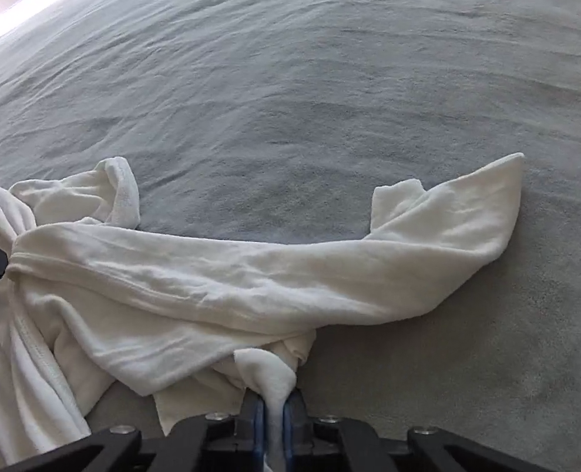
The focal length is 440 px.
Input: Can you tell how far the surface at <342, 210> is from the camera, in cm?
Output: 21.3 centimetres
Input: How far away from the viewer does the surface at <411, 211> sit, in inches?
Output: 7.1 inches
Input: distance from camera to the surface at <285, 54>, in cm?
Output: 32.7 centimetres
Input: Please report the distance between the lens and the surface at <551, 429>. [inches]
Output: 5.0 inches
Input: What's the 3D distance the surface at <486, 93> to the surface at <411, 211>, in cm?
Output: 13.6 centimetres
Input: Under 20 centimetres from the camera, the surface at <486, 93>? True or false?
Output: False
